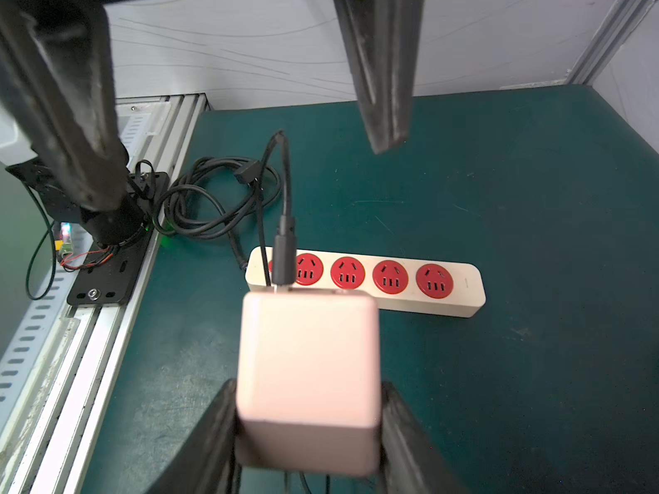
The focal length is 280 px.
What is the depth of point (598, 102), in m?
0.527
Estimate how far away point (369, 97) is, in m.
0.082
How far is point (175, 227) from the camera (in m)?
0.362
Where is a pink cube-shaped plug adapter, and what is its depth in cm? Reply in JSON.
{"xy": [307, 368], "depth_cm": 8.1}
